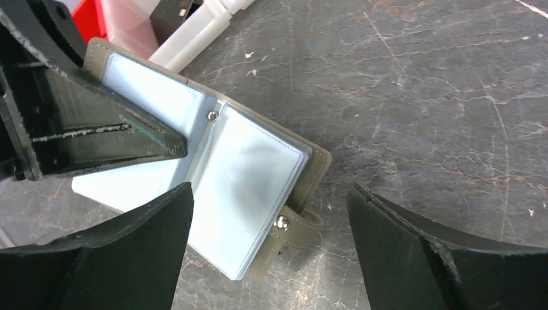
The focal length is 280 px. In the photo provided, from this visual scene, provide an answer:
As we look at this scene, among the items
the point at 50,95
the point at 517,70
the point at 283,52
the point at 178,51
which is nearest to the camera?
the point at 50,95

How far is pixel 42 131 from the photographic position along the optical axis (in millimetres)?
155

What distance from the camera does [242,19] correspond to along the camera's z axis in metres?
0.322

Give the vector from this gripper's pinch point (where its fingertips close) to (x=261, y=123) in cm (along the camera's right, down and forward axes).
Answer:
(-0.5, -3.6, 1.5)

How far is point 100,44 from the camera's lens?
0.157m

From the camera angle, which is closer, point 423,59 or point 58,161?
point 58,161

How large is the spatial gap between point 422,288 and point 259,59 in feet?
0.862

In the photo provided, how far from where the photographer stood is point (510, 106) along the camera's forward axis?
175 millimetres

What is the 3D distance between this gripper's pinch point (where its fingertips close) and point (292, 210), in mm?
27

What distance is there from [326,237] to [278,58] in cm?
17.7

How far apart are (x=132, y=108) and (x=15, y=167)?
0.068 metres

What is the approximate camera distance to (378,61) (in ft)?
0.741

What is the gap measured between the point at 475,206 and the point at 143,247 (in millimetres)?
185

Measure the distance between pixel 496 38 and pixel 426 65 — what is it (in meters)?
0.044

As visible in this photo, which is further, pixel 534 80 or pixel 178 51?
pixel 178 51

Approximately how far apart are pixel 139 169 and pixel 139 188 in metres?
0.013

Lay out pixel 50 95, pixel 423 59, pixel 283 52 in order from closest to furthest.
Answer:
pixel 50 95
pixel 423 59
pixel 283 52

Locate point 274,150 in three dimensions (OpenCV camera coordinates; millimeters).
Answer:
(1, -3, 157)

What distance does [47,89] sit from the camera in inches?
6.11

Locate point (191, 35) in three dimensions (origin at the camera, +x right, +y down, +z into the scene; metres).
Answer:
(-0.088, -0.130, 0.301)

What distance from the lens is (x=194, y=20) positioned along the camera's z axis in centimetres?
29.4

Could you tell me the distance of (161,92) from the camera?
164mm

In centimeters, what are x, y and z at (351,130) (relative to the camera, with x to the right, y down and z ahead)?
(6.3, -2.1, 22.2)

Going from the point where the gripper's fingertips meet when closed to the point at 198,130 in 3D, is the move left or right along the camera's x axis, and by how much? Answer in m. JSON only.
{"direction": "left", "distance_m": 0.044}

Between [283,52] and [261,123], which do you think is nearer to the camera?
[261,123]

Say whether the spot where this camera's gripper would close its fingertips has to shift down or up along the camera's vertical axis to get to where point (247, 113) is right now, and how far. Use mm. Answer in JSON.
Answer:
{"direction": "up", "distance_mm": 42}

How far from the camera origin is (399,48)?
0.220 meters
